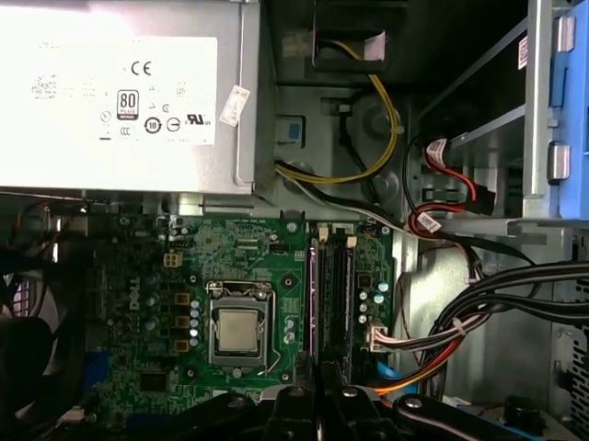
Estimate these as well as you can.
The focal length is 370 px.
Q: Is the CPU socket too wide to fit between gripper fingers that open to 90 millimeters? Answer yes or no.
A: no
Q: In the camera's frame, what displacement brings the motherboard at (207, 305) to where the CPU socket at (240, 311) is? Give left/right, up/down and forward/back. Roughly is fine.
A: 27 millimeters to the right, then 4 millimeters down, then 4 millimeters back
